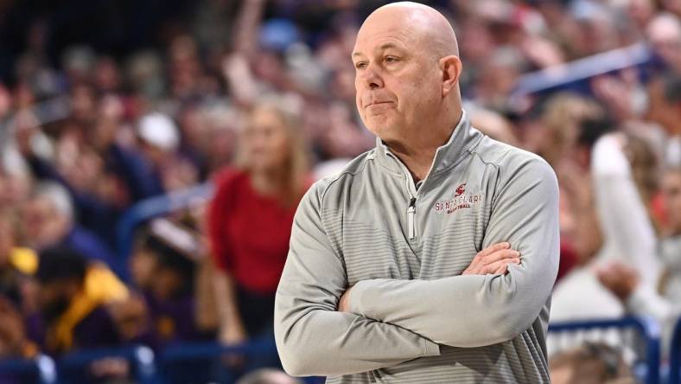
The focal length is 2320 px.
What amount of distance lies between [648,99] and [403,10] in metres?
7.62

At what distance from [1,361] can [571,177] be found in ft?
9.60

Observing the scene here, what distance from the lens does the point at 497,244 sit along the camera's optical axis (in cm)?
512

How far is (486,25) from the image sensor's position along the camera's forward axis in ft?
65.2

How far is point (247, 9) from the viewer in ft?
76.9

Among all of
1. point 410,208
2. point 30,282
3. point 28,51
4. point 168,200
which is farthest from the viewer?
point 28,51

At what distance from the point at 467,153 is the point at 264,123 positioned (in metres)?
6.02

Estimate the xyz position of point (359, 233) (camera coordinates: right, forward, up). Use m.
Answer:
(0.04, 5.33, -0.10)

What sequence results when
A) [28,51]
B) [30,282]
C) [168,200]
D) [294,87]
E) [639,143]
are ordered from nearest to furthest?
1. [639,143]
2. [30,282]
3. [168,200]
4. [294,87]
5. [28,51]

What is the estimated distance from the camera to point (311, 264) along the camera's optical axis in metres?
5.39

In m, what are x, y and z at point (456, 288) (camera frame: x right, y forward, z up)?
(0.25, 4.96, -0.21)

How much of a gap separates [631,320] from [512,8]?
38.7ft

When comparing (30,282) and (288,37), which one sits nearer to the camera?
(30,282)

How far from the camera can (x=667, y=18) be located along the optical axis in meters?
15.9

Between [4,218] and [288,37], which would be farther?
[288,37]

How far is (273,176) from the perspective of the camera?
11289 millimetres

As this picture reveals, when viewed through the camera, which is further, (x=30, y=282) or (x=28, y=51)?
(x=28, y=51)

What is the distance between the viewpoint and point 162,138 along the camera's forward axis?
61.4 feet

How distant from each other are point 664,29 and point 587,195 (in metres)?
4.94

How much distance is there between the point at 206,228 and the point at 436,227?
28.9 ft

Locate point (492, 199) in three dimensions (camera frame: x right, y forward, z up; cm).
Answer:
(34, 525, -2)

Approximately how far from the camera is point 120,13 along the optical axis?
81.9 ft

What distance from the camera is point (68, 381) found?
37.1ft
